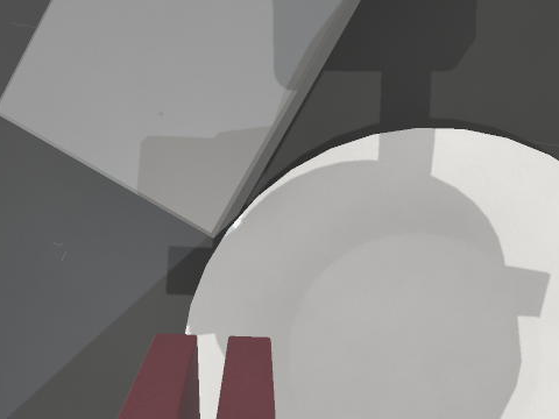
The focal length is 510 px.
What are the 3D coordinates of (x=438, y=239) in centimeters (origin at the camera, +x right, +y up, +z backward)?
(5.1, -1.0, -16.7)

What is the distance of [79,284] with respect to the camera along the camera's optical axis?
0.569ft

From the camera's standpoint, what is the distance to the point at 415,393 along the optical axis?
0.171 metres

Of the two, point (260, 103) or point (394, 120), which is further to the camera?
point (394, 120)

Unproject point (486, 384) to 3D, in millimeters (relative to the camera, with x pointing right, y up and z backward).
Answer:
(68, -58, -170)

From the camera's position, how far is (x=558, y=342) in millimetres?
166

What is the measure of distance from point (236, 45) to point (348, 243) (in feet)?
0.263

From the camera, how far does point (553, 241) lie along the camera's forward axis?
158 mm

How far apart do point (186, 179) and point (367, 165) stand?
63mm

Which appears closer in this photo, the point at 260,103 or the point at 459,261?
the point at 260,103

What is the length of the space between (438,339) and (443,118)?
7.2 centimetres

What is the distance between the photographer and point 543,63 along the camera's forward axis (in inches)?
6.53

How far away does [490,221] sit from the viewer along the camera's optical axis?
0.528ft

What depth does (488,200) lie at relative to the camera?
158 mm

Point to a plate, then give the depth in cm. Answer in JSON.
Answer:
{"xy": [430, 285], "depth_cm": 16.8}

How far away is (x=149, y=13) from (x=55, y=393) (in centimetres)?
13.6

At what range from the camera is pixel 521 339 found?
169 millimetres
